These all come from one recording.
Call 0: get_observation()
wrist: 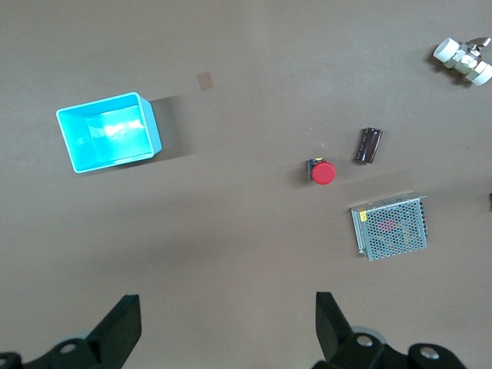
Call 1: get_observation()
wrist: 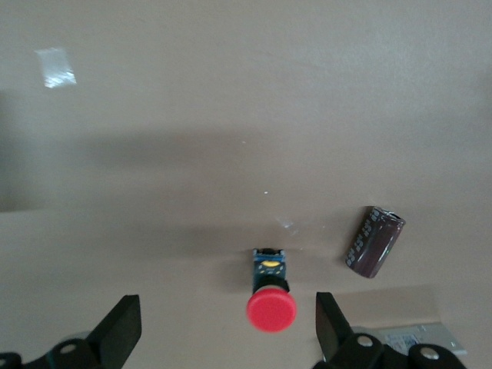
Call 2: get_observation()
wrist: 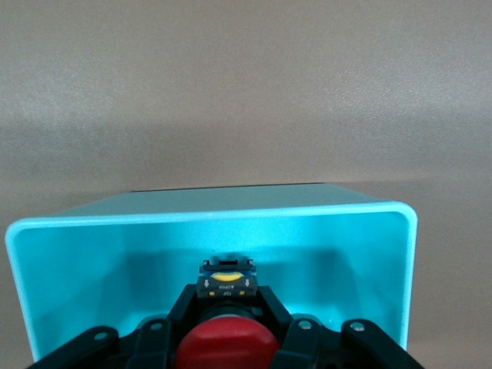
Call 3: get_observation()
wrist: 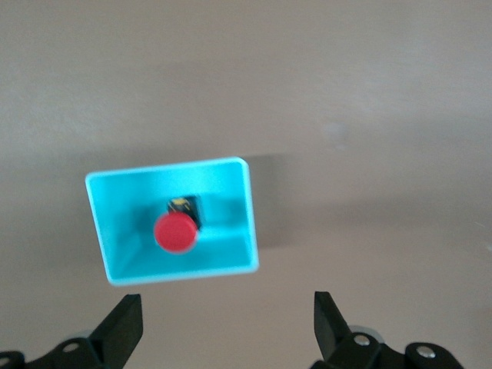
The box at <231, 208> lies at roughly 340 millimetres from the camera.
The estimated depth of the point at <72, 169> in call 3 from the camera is 327 millimetres.
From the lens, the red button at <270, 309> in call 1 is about 226 millimetres away.
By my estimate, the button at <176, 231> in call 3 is 264 millimetres from the camera.
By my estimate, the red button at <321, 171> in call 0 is 491 millimetres from the camera.
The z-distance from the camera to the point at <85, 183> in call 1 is 278 millimetres.
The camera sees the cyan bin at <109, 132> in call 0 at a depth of 559 millimetres.
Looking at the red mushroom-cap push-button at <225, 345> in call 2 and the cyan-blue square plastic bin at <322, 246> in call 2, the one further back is the cyan-blue square plastic bin.
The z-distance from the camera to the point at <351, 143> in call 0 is 554 millimetres.
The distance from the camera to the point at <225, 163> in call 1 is 272 millimetres.
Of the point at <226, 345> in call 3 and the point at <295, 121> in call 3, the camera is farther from the point at <226, 345> in call 3.
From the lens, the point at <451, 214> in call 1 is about 282 millimetres away.
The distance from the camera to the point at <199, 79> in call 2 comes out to 157 millimetres.
